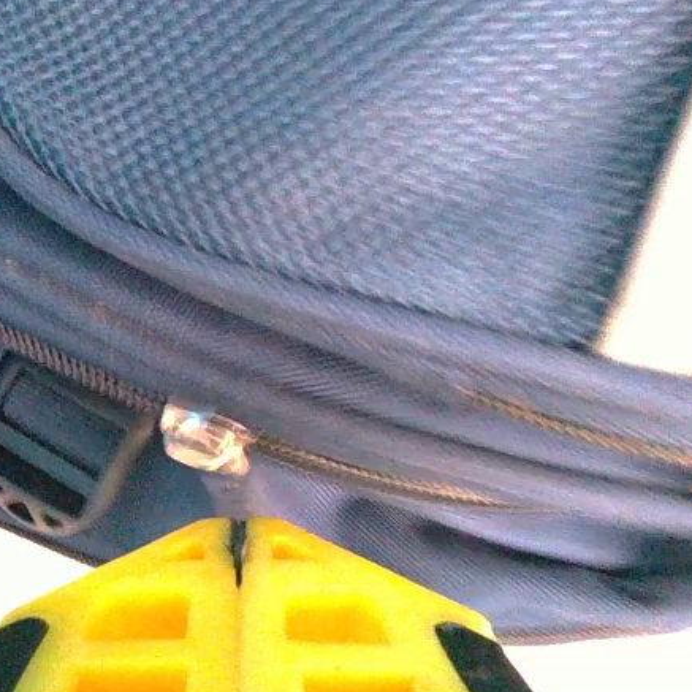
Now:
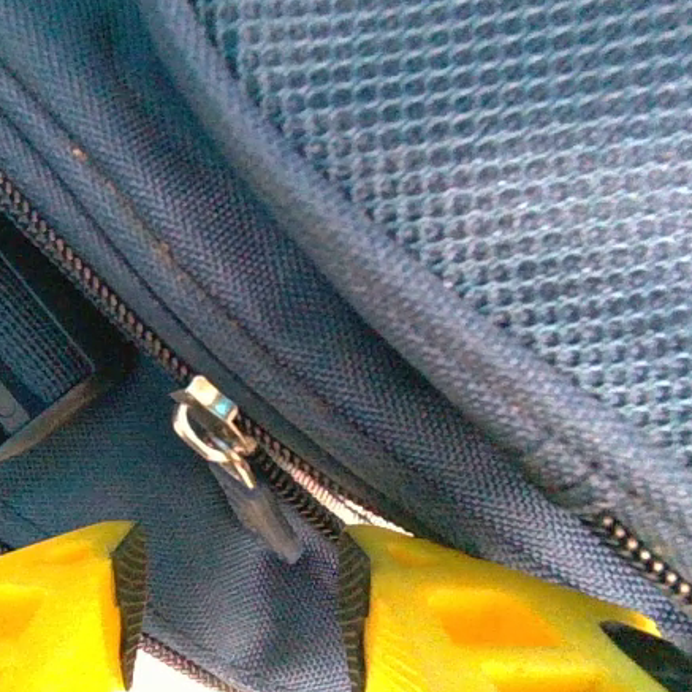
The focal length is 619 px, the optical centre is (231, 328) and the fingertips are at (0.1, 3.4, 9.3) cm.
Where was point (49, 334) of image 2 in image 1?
[80, 414]
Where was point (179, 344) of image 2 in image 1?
[145, 378]
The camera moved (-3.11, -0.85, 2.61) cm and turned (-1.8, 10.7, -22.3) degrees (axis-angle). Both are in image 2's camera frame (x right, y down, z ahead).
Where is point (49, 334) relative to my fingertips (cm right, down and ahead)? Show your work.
In image 1: (80, 414)
Lens distortion: small
With the camera's turn undone = (80, 414) rotated by (1.8, -10.7, 22.3) degrees = (-66, 309)
Parallax in x = -66 - 49 = -115 px
Pixels from centre = -66 - 231 = -297 px
Depth = (focal length · move right - pixels from centre · move ahead) / parallax = (619 · (-3.11) - (-297) · 2.61) / (-115) = (-1925.09 - (-775.17)) / (-115) = -1149.92 / (-115) = 10.0 cm
Right of the camera = (x - centre x) · depth / focal length = (49 - 231) · 10.0 / 619 = -2.9 cm
Down from the camera = (y - centre y) · depth / focal length = (334 - 328) · 10.0 / 619 = 0.1 cm
From the fingertips = (right, down, depth) - fingertips = (-2.9, 0.1, 10.0) - (0.1, 3.4, 9.3) = (-3.0, -3.3, 0.7) cm
Between the fingers? no
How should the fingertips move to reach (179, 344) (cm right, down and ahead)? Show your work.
In image 1: (145, 378)
Lens distortion: small
With the camera's turn undone = (145, 378) rotated by (1.8, -10.7, 22.3) degrees = (16, 300)
Parallax in x = 16 - 179 = -163 px
Pixels from centre = 16 - 231 = -215 px
Depth = (focal length · move right - pixels from centre · move ahead) / parallax = (619 · (-3.11) - (-215) · 2.61) / (-163) = (-1925.09 - (-561.15)) / (-163) = -1363.94 / (-163) = 8.4 cm
Right of the camera = (x - centre x) · depth / focal length = (179 - 231) · 8.4 / 619 = -0.7 cm
Down from the camera = (y - centre y) · depth / focal length = (344 - 328) · 8.4 / 619 = 0.2 cm
From the fingertips = (right, down, depth) - fingertips = (-0.7, 0.2, 8.4) - (0.1, 3.4, 9.3) = (-0.8, -3.2, -0.9) cm
Between the fingers? no
